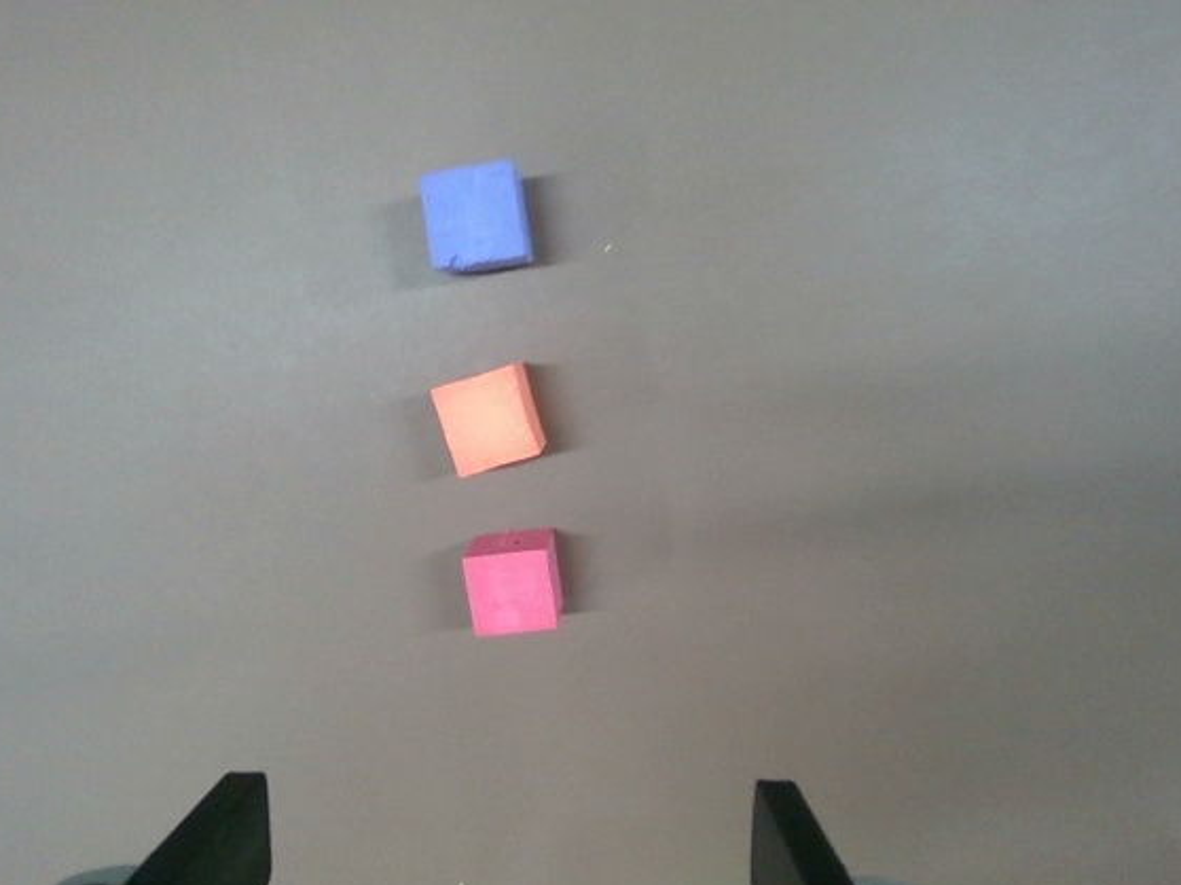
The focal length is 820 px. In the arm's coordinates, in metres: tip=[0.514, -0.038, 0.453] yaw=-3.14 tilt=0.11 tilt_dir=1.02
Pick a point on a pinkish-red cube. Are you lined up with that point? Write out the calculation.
Pinkish-red cube: at (511, 576)
Spot straight below the gripper: (585, 488)
Gap right in the picture ~ -0.051 m
Gap up in the picture ~ -0.054 m
Picture right, in the arm's axes = (cos(yaw), sin(yaw)) = (cos(-3.14), sin(-3.14)) = (-1.000, -0.002)
Picture up, in the arm's axes = (-sin(yaw), cos(yaw)) = (0.002, -1.000)
Move = gap right * picture right + gap up * picture up = -0.051 * (-1.000, -0.002) + (-0.054) * (0.002, -1.000) = (0.051, 0.054) m
Goal = tip + move = (0.514, -0.038) + (0.051, 0.054) = (0.565, 0.016) m
Distance to move = sqrt(0.051**2 + 0.054**2) = 0.074 m
Lined up (within 0.02 m)? 0.074 >= 0.02, so no
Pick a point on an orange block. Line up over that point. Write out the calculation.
Orange block: at (487, 413)
Spot straight below the gripper: (585, 488)
Gap right in the picture ~ -0.062 m
Gap up in the picture ~ 0.059 m
Picture right, in the arm's axes = (cos(yaw), sin(yaw)) = (cos(-3.14), sin(-3.14)) = (-1.000, -0.002)
Picture up, in the arm's axes = (-sin(yaw), cos(yaw)) = (0.002, -1.000)
Move = gap right * picture right + gap up * picture up = -0.062 * (-1.000, -0.002) + 0.059 * (0.002, -1.000) = (0.062, -0.059) m
Goal = tip + move = (0.514, -0.038) + (0.062, -0.059) = (0.576, -0.097) m
Distance to move = sqrt(0.062**2 + (-0.059)**2) = 0.086 m
Already lined up (within 0.02 m)? 0.086 >= 0.02, so no
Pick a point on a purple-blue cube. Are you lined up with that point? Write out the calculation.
Purple-blue cube: at (475, 202)
Spot straight below the gripper: (585, 488)
Gap right in the picture ~ -0.065 m
Gap up in the picture ~ 0.193 m
Picture right, in the arm's axes = (cos(yaw), sin(yaw)) = (cos(-3.14), sin(-3.14)) = (-1.000, -0.002)
Picture up, in the arm's axes = (-sin(yaw), cos(yaw)) = (0.002, -1.000)
Move = gap right * picture right + gap up * picture up = -0.065 * (-1.000, -0.002) + 0.193 * (0.002, -1.000) = (0.065, -0.193) m
Goal = tip + move = (0.514, -0.038) + (0.065, -0.193) = (0.579, -0.231) m
Distance to move = sqrt(0.065**2 + (-0.193)**2) = 0.204 m
Lined up (within 0.02 m)? 0.204 >= 0.02, so no
